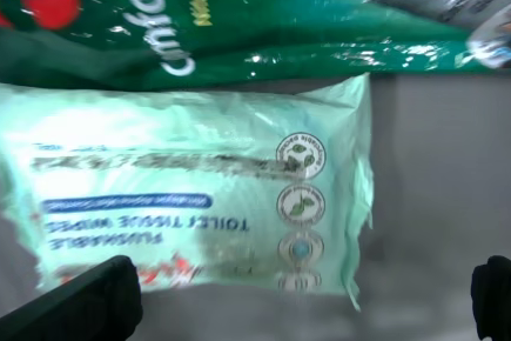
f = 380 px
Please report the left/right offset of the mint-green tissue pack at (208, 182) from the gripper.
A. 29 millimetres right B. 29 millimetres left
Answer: B
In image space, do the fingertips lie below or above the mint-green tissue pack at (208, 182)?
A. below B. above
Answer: A
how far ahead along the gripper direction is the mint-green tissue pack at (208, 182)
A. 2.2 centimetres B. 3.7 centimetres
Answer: A
